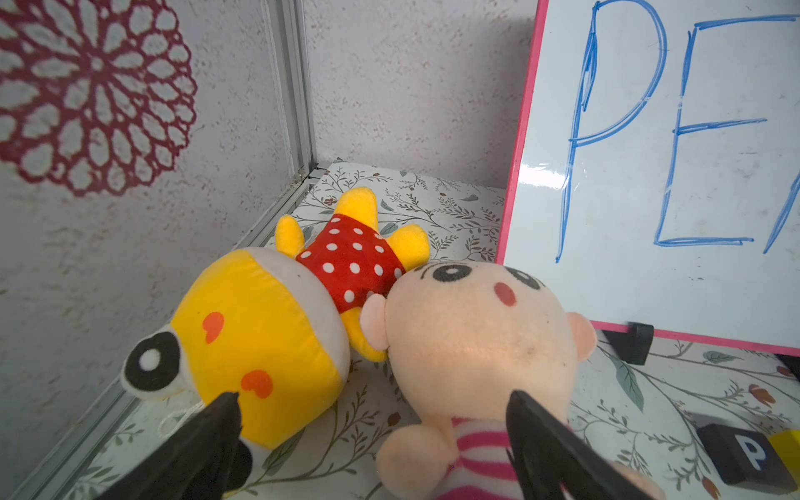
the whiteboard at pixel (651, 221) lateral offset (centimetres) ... right: 20.5
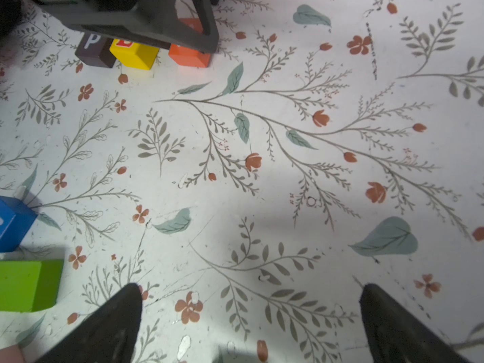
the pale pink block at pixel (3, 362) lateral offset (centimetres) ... left: 15.7
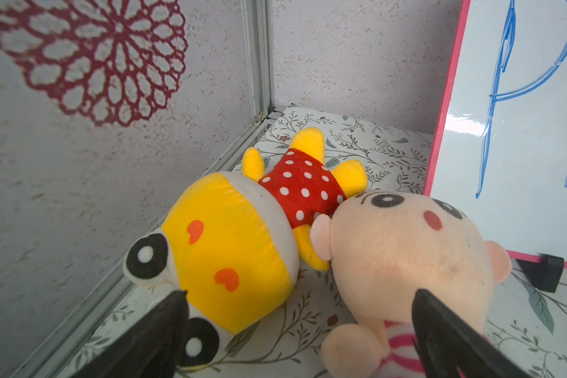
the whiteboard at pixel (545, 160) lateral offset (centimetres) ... right: 21.2
